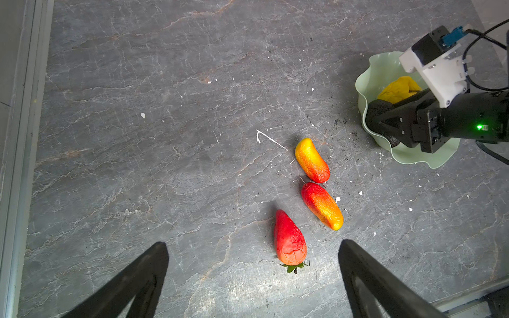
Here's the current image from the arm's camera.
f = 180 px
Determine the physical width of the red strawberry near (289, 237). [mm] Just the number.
43
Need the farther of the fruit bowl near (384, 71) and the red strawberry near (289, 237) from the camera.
fruit bowl
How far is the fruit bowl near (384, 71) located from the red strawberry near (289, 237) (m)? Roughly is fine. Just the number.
0.38
